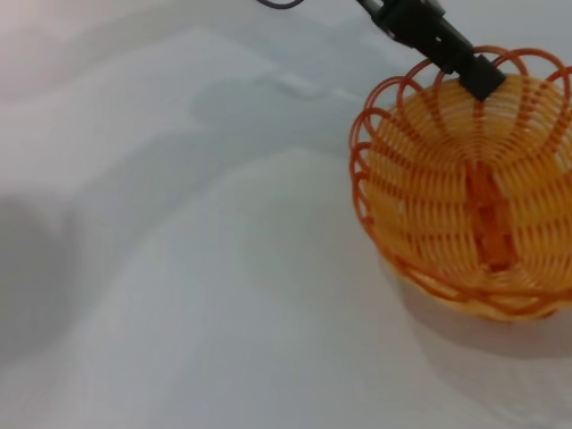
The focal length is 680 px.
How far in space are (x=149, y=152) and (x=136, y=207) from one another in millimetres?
57

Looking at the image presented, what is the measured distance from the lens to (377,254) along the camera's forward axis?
0.389 m

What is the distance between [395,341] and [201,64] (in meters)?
0.316

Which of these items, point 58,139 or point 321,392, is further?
point 58,139

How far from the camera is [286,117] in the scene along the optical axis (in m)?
0.499

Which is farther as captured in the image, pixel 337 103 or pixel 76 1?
pixel 76 1

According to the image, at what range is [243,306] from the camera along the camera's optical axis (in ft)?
1.225

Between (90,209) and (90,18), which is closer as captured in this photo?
(90,209)

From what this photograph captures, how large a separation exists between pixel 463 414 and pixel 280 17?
407 millimetres

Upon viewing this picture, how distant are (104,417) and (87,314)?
0.068m

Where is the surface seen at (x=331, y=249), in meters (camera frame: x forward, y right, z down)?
(0.397, 0.027, 0.020)

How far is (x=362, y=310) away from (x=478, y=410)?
0.077 meters

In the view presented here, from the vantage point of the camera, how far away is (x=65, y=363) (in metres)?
0.360

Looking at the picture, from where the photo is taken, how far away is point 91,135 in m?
0.511

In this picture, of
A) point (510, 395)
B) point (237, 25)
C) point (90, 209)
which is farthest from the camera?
point (237, 25)

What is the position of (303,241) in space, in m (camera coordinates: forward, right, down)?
(0.404, 0.010, 0.016)

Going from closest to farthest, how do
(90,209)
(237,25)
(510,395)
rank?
(510,395) → (90,209) → (237,25)

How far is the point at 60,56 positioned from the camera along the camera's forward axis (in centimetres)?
60.6

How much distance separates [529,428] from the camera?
30.2cm

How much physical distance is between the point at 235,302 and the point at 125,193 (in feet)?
0.422

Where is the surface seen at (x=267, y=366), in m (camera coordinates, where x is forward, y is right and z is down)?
(0.344, -0.009, 0.076)

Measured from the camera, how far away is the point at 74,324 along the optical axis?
0.379 meters

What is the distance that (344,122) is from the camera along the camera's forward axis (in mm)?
487
